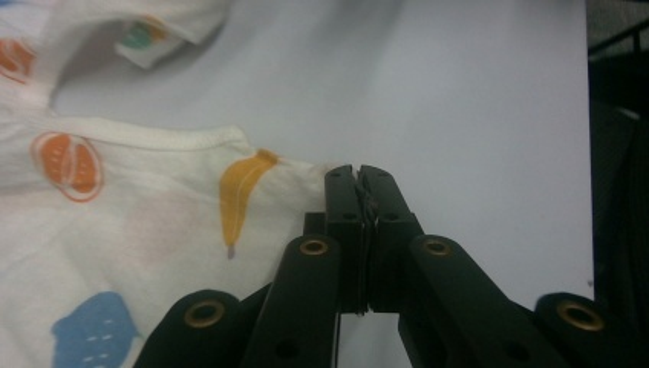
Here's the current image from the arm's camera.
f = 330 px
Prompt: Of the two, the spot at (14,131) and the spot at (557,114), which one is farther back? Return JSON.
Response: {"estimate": "spot at (557,114)"}

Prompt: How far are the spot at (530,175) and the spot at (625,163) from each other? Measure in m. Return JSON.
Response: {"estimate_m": 0.10}

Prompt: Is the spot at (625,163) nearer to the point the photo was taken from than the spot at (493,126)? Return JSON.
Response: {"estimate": false}

